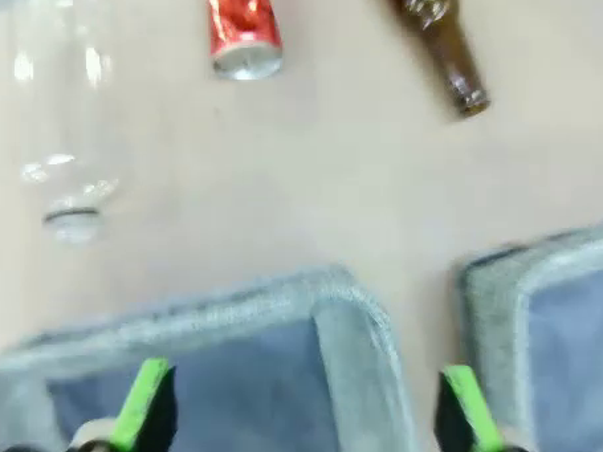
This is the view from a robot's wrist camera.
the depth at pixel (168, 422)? ~12.1 cm
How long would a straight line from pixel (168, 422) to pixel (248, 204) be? ~23.9 cm
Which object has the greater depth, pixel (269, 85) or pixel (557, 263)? Pixel (269, 85)
